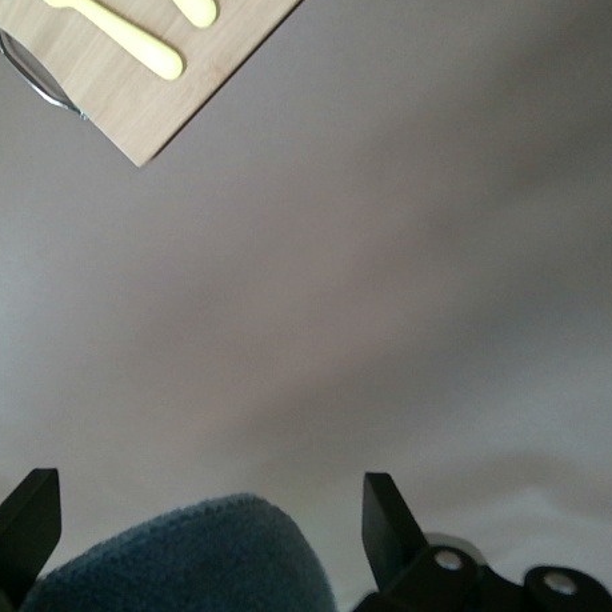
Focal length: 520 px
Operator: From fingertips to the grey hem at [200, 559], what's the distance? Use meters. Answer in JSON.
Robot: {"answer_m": 0.024}
